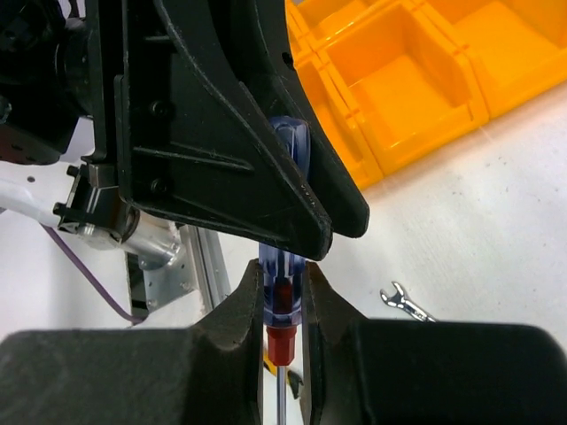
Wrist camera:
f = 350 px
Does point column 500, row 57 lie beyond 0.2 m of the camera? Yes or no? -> yes
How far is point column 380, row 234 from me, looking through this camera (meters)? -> 0.386 m
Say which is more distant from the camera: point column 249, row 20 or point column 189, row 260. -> point column 189, row 260
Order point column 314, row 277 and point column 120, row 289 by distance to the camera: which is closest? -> point column 314, row 277
